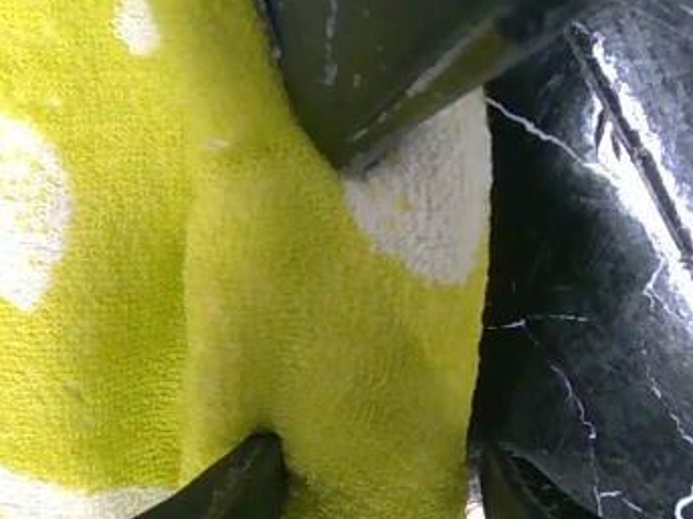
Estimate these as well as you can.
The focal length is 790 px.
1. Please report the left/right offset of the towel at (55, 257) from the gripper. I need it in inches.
left by 2 in
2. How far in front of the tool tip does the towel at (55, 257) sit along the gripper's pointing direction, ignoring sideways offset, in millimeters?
26 mm
